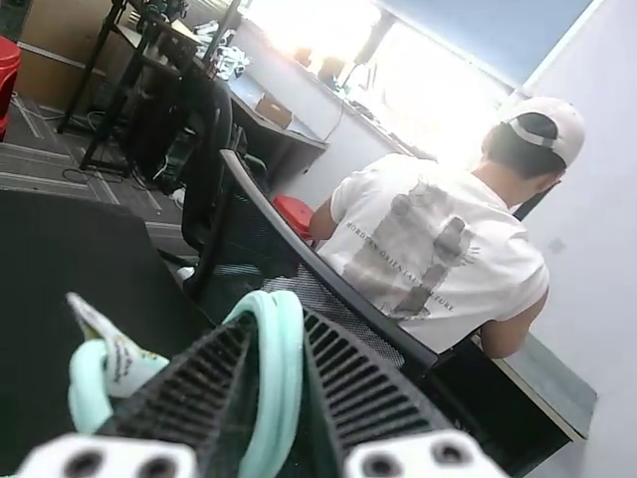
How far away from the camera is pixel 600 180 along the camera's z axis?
1.66 m

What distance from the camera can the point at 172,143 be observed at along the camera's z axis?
207.2 centimetres

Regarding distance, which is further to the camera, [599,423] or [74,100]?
[74,100]

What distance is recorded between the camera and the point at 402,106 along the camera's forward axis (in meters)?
2.13

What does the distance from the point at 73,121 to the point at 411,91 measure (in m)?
1.64

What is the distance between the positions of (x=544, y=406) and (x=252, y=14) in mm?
2370

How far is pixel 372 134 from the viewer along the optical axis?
2.18m

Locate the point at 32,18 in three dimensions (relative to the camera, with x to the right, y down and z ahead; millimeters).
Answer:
(-1278, -982, 2061)

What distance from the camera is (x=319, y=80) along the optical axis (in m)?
2.34

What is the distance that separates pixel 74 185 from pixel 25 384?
1547 mm

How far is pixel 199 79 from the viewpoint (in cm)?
189.8

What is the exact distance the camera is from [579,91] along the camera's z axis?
5.608 feet

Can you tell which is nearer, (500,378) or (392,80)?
(500,378)

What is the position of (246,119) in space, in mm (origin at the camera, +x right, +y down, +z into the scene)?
(-289, -501, 1985)

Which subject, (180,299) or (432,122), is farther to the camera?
(432,122)

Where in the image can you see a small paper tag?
[114,349]

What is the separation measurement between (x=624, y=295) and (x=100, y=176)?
6.921 ft

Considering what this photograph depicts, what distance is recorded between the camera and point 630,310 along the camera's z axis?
1.58 m
